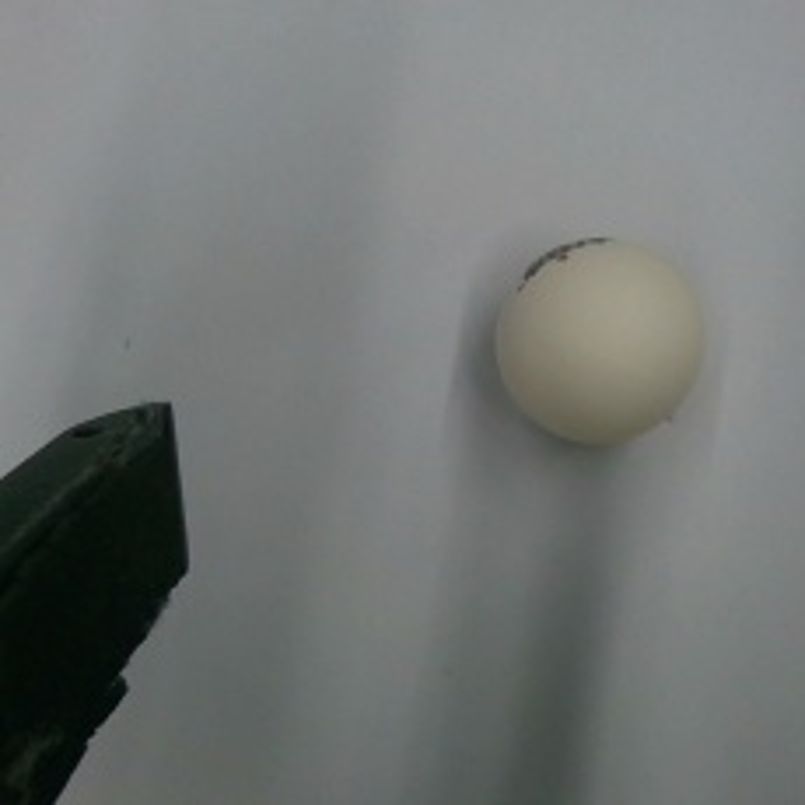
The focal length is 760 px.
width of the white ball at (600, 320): 3.6 centimetres
